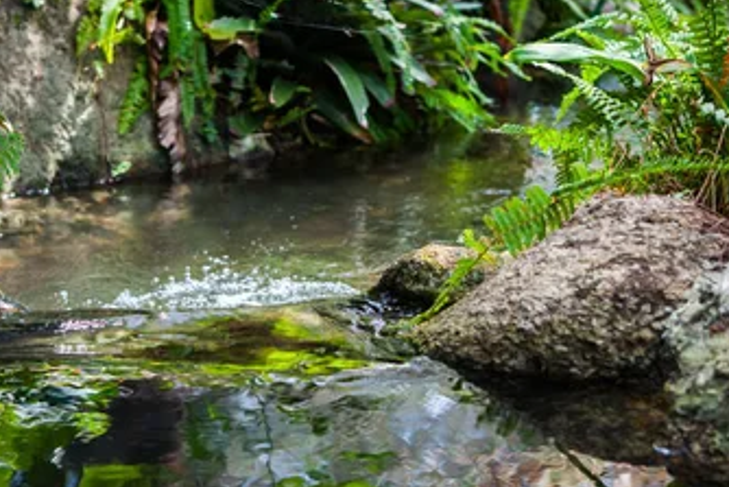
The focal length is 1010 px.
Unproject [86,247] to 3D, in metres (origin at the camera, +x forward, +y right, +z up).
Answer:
(3.40, -0.95, -0.01)

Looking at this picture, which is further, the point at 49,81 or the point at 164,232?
the point at 49,81

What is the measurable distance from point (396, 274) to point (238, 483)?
122cm

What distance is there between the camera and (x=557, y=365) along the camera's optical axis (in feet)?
6.71

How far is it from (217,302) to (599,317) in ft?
3.95

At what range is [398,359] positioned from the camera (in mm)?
2165

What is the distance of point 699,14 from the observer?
7.53ft

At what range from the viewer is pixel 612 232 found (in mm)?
2174

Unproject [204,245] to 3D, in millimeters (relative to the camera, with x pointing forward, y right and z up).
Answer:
(3422, -550, -8)

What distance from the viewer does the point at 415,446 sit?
1.69 metres

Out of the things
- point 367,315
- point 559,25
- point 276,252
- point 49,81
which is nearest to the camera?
point 367,315

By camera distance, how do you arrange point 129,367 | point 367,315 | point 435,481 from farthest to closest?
point 367,315 > point 129,367 > point 435,481

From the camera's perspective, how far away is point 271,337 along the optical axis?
7.40ft

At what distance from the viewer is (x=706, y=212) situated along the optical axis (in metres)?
2.19

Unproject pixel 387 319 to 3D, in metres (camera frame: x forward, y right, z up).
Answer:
(2.52, 0.06, -0.19)

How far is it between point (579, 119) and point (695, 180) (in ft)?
1.17

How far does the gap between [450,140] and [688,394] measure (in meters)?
3.68

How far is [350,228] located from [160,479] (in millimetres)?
2218

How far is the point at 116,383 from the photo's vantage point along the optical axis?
1902 mm

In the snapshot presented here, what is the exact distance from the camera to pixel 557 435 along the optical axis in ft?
5.85

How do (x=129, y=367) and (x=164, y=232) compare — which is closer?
(x=129, y=367)

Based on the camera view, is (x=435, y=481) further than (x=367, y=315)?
No

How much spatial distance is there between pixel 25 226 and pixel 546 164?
7.51 feet
